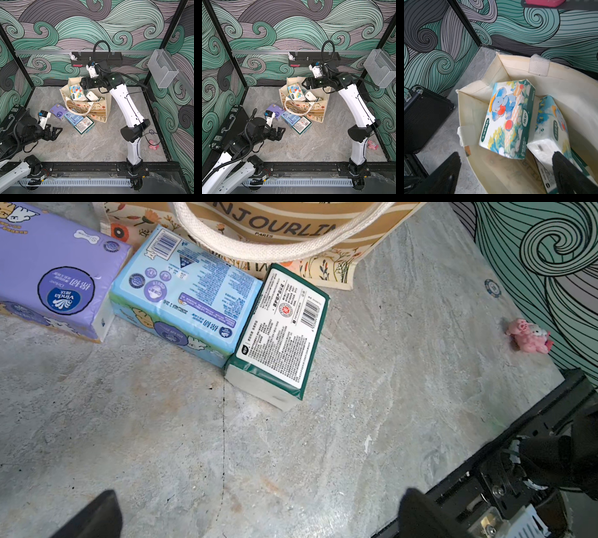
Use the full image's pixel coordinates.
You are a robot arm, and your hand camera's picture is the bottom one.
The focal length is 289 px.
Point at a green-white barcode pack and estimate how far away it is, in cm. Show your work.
Location: (282, 334)
Endpoints: (247, 322), (315, 352)
Size in pixels = sqrt((315 - 247)^2 + (352 - 322)^2) = 74 px
Actual size: about 8.2 cm
Depth = focal length * actual size / size in pixels = 289 * 8.2 / 74 = 32.0 cm
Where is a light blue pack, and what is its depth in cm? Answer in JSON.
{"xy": [183, 298], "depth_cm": 30.4}
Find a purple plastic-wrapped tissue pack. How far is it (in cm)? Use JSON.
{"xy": [27, 271], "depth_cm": 26.8}
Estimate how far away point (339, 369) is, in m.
0.40
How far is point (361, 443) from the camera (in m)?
0.37
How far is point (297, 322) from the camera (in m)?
0.33
